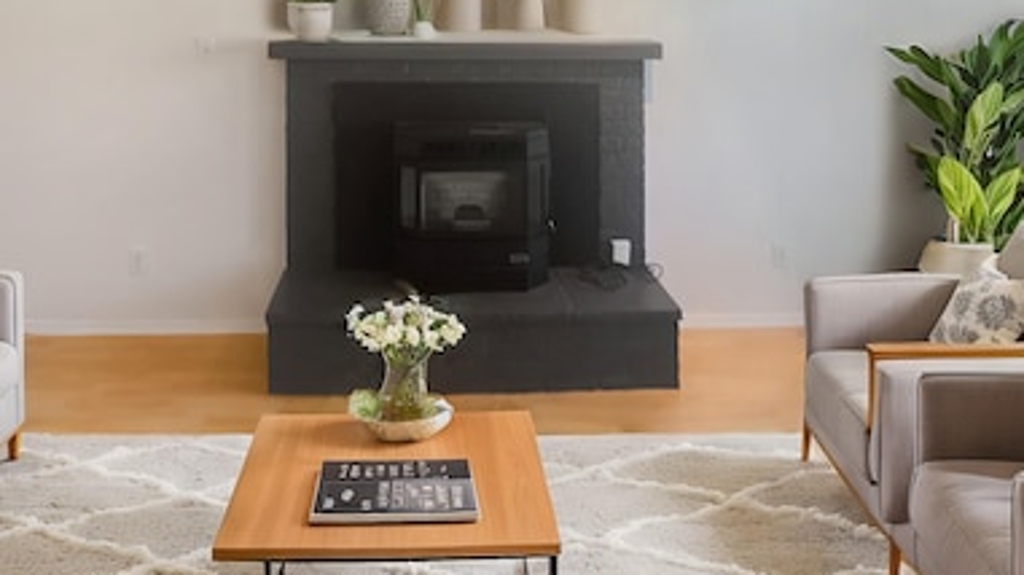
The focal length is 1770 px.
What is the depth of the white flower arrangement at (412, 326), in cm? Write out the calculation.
Opposite edges: (352, 340), (459, 317)
True size: about 29.3 cm
Apparent size = sqrt((459 - 352)^2 + (340 - 317)^2) = 109 px
Distance from the camera = focal length * true size / apparent size = 1770 * 29.3 / 109 = 475.8 cm
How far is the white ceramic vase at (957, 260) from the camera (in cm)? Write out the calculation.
Opposite edges: (920, 255), (994, 261)
True size: about 31.5 cm
Apparent size = sqrt((994 - 920)^2 + (261 - 255)^2) = 74 px
Distance from the camera = focal length * true size / apparent size = 1770 * 31.5 / 74 = 753.4 cm
